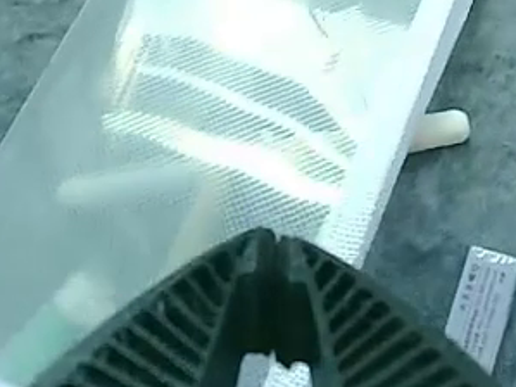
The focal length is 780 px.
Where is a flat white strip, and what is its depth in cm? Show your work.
Pixel: (484, 310)
Edges: (454, 301), (507, 316)
Span in the image = √((507 − 454)² + (316 − 301)²) = 55 px
True span ≈ 1.5 cm
Distance from the camera = focal length × true span / span in the image = 780 × 1.5 / 55 = 21.3 cm
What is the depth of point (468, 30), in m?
0.270
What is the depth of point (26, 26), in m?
0.304
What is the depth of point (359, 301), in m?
0.110
